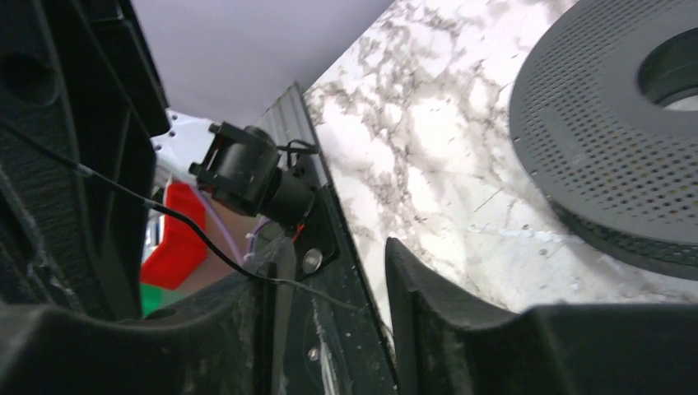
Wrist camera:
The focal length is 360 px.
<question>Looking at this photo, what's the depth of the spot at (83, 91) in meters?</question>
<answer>0.098m.</answer>
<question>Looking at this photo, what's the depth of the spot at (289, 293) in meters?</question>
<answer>0.143m.</answer>
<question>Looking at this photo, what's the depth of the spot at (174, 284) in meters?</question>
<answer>0.613m.</answer>
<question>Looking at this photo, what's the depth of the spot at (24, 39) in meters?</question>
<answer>0.065m.</answer>
